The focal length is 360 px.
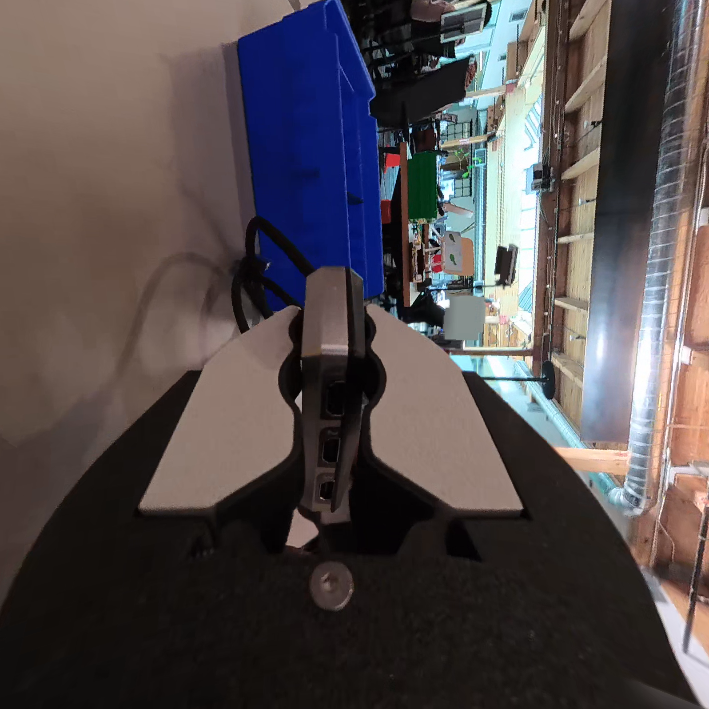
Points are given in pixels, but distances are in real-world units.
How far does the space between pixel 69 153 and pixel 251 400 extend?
0.639ft

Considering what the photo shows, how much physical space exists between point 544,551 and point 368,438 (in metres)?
0.035

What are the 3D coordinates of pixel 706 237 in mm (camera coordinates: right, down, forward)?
(3221, -1088, 3421)

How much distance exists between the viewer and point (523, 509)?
0.215ft

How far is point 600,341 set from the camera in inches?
160.23

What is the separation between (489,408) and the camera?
0.085 meters

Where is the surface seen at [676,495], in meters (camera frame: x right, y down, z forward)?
(3.308, 1.436, 3.962)

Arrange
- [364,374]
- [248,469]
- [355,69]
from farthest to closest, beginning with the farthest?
[355,69] > [364,374] > [248,469]

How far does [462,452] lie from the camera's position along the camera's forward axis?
0.245 ft

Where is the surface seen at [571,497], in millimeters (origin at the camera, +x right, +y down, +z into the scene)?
(39, 25, 68)

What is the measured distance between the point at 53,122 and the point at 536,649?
0.261 meters

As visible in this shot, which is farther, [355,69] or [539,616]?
[355,69]

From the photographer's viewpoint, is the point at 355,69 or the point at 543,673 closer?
the point at 543,673

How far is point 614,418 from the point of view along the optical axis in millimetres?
4176

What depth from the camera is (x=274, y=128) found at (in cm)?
33.4

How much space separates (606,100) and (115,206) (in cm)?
488.8

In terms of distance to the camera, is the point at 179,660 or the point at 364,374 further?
the point at 364,374

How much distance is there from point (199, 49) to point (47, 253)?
229 mm

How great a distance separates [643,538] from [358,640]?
5.377 metres

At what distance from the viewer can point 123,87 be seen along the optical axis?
0.205m

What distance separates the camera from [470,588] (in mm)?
51

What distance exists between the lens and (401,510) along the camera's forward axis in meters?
0.071

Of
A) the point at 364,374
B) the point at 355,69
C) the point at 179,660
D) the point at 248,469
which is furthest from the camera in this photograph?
the point at 355,69
